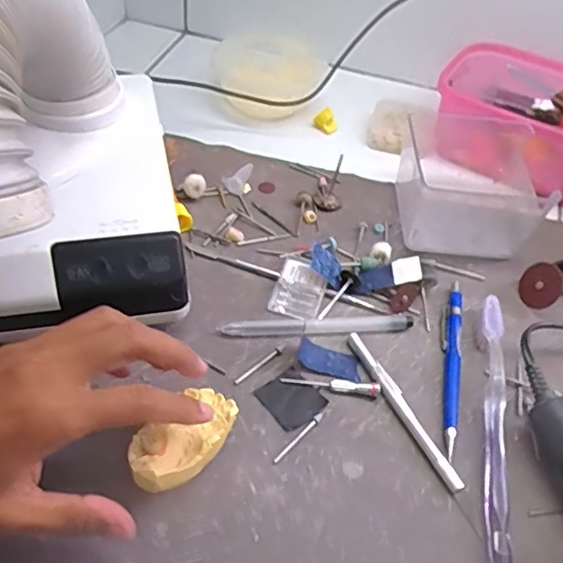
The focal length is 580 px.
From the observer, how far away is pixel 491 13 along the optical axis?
52.8cm

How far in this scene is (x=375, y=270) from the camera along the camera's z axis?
1.387 feet

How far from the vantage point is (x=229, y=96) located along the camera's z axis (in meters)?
0.53

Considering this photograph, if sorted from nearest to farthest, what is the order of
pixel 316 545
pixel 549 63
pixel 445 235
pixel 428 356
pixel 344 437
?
pixel 316 545 → pixel 344 437 → pixel 428 356 → pixel 445 235 → pixel 549 63

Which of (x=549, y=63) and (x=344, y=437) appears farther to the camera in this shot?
(x=549, y=63)

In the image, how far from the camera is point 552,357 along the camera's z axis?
0.39 m

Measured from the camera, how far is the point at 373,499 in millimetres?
307

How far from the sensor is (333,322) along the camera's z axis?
0.39 meters

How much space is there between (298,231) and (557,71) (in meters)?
0.31

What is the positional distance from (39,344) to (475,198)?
0.981 feet

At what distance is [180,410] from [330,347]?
0.444 ft

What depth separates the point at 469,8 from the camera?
518 mm

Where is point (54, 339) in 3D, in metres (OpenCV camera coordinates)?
(-0.109, 0.028, 0.270)

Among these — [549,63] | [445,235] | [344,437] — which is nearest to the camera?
[344,437]

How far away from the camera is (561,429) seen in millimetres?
321

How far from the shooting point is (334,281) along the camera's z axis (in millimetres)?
410

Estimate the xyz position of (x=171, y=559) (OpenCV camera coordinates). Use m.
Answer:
(-0.055, 0.138, 0.273)

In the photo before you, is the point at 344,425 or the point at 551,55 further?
the point at 551,55

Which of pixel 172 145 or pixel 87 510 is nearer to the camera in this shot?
pixel 87 510

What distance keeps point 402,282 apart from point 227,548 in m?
0.21

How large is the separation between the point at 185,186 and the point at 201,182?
1.3 cm

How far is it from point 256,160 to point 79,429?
317 millimetres

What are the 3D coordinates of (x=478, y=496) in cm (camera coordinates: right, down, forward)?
(10.8, 11.8, 31.5)
